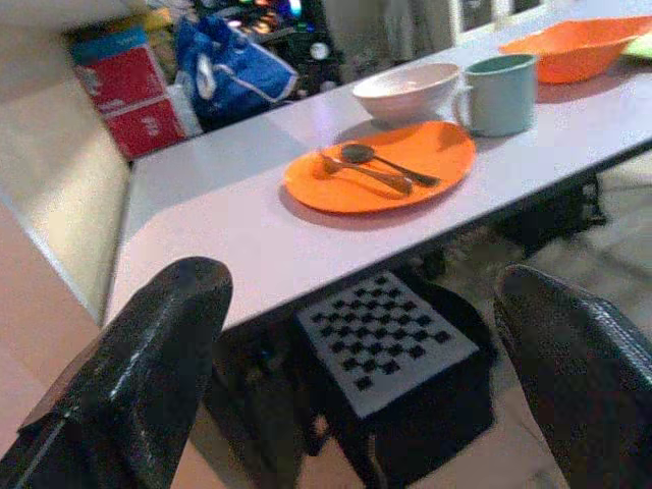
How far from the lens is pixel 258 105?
0.98m

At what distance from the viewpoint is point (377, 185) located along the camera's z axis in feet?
1.52

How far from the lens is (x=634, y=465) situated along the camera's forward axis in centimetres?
6.1

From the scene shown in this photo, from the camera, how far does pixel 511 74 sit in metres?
0.46

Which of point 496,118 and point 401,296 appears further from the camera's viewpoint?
point 401,296

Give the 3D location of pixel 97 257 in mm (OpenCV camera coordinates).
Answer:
(-294, 15, 523)

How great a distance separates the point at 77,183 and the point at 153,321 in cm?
59.1

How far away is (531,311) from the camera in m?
0.09

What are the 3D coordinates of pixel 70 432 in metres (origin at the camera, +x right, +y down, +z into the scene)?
(-0.034, 0.025, 0.054)

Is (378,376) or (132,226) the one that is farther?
(378,376)

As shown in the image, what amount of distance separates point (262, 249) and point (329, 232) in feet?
0.23

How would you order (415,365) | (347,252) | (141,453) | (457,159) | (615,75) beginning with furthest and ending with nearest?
(415,365) → (615,75) → (457,159) → (347,252) → (141,453)

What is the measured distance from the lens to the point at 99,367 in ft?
0.20

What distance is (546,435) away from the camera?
0.08 metres

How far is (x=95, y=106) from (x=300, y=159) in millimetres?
535

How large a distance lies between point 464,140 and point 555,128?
0.11 metres

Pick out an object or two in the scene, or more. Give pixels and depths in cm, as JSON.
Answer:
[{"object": "red box", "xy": [128, 93], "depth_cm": 83.2}, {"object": "blue bag", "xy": [234, 65], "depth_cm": 93.9}]

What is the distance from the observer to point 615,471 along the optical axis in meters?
0.07
